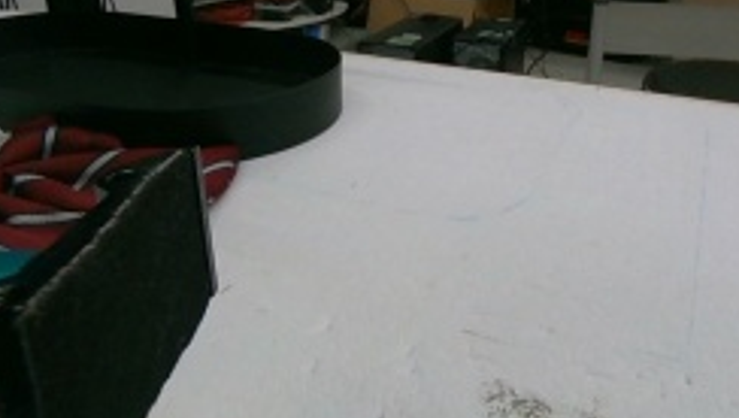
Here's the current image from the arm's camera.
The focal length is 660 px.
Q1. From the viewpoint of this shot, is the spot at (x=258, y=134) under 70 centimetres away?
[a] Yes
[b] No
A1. a

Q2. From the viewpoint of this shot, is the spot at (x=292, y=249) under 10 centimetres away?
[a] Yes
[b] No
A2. b

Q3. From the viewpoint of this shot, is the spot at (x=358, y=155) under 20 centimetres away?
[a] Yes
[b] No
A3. b

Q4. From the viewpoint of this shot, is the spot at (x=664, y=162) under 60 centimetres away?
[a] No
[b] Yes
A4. b

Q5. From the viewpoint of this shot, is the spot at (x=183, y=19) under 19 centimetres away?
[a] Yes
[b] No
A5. b

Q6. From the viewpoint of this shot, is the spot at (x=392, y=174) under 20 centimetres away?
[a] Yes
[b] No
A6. b

